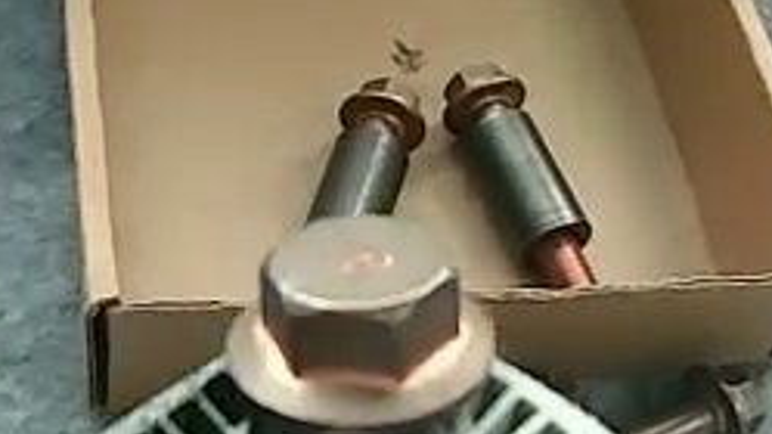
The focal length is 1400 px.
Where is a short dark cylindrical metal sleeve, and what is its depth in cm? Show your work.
Pixel: (531, 199)
Edges: (486, 201), (555, 165)
Apparent size = √((555 − 486)² + (201 − 165)²) = 78 px
Physical size ≈ 1.7 cm
Depth = focal length × physical size / apparent size = 1400 × 1.7 / 78 = 30.5 cm
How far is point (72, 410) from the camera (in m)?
0.279
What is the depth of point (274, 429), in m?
0.114
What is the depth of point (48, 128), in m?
0.324
